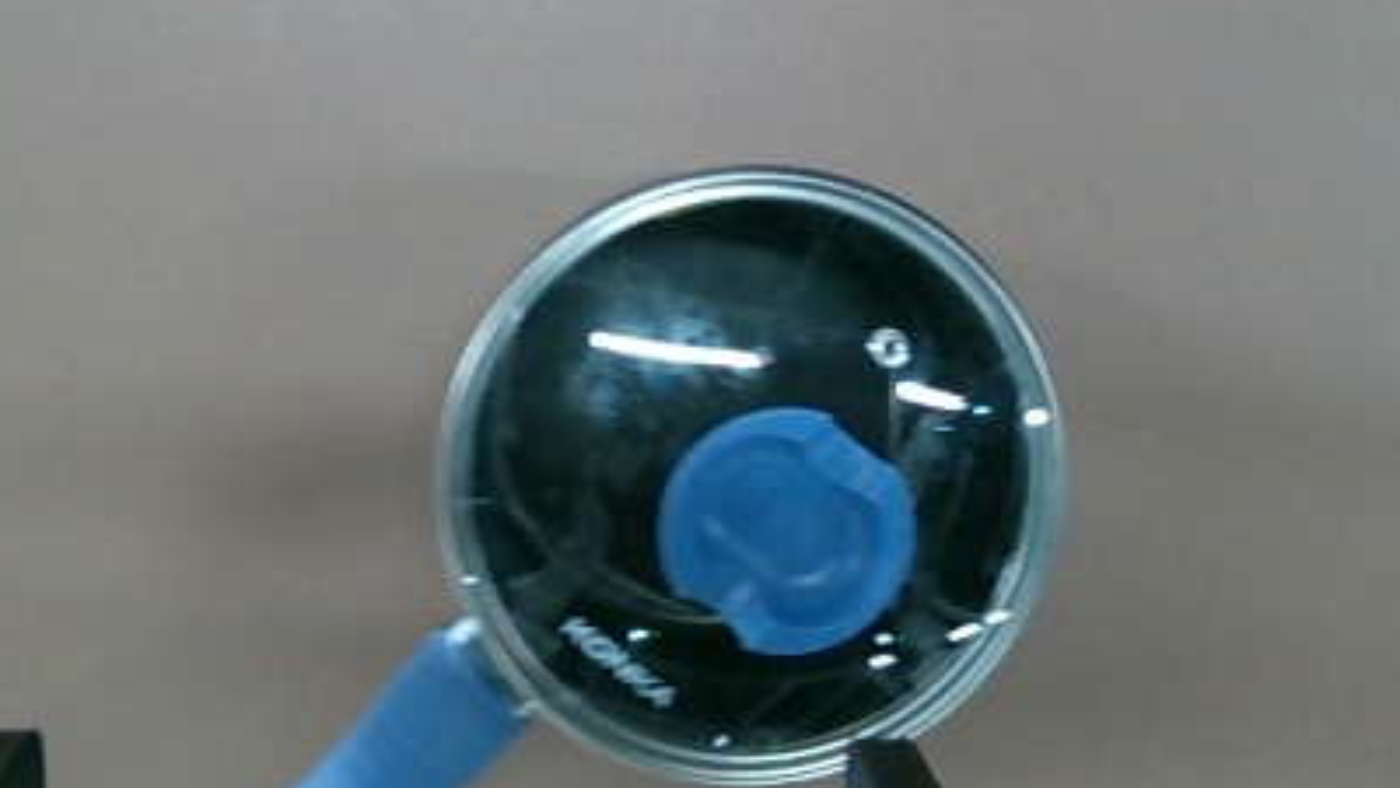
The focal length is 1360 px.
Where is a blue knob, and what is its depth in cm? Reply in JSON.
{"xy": [785, 523], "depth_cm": 33.0}
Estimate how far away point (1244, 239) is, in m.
0.45
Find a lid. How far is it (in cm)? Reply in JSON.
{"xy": [754, 436], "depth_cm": 32.3}
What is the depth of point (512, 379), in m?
0.37
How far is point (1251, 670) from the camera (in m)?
0.47
